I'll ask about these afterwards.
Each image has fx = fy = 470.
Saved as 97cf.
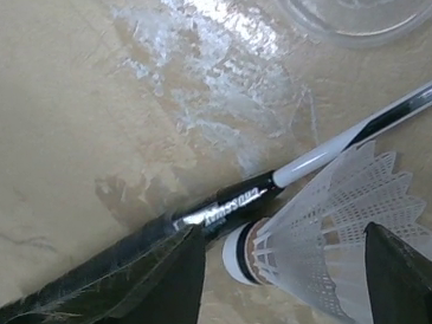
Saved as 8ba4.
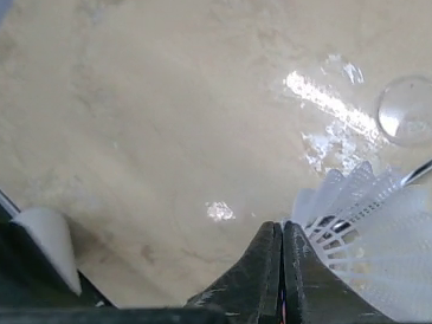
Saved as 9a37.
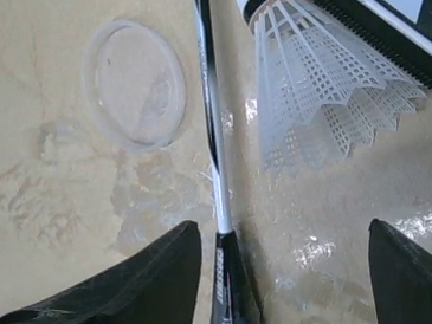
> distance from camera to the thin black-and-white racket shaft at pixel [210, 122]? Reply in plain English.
In this image, the depth of the thin black-and-white racket shaft at pixel [210, 122] is roughly 0.213 meters.
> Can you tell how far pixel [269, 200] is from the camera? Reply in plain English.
Looking through the camera, pixel [269, 200] is about 0.221 meters away.
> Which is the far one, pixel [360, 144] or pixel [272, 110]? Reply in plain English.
Comparing how far pixel [360, 144] and pixel [272, 110] are from the camera, the farther is pixel [360, 144].
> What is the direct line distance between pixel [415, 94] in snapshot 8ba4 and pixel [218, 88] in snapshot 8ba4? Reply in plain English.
As the crow flies, pixel [415, 94] in snapshot 8ba4 to pixel [218, 88] in snapshot 8ba4 is 0.207 meters.
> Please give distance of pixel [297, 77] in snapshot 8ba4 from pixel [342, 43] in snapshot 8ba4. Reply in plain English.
The actual distance between pixel [297, 77] in snapshot 8ba4 and pixel [342, 43] in snapshot 8ba4 is close to 0.055 meters.
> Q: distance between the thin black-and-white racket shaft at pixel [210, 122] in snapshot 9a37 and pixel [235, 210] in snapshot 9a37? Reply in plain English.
The vector from the thin black-and-white racket shaft at pixel [210, 122] in snapshot 9a37 to pixel [235, 210] in snapshot 9a37 has a length of 0.048 meters.
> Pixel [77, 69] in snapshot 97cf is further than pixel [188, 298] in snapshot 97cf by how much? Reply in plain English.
How much farther pixel [77, 69] in snapshot 97cf is than pixel [188, 298] in snapshot 97cf from the camera: 0.098 meters.
